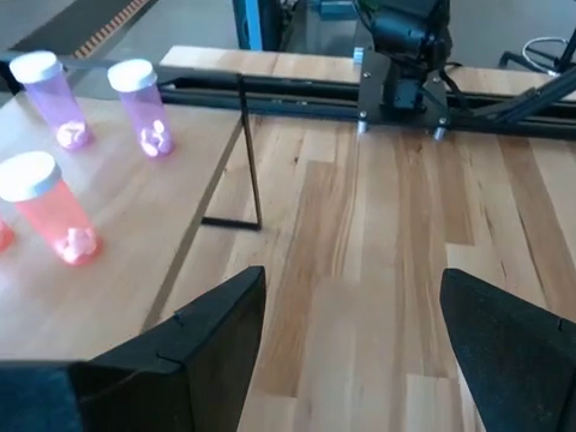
TCP aim correction toward the magenta medicine bottle @ (x=36, y=67):
Left: 19 centimeters and up: 6 centimeters.
remaining gripper advance to the magenta medicine bottle @ (x=36, y=67):
16 centimeters.
